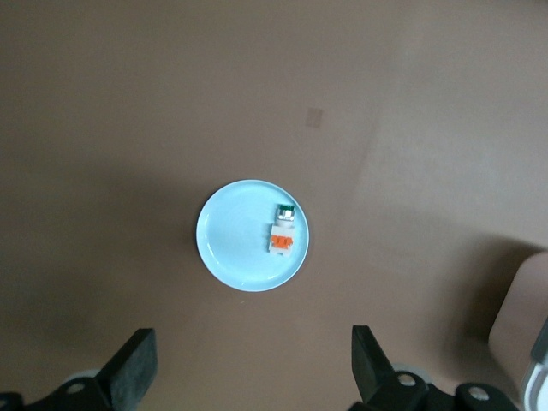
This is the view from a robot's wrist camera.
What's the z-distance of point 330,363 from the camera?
57.1 cm.
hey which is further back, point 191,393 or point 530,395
Point 191,393.
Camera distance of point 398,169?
52.2 cm.
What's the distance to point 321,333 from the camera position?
56.6 cm.
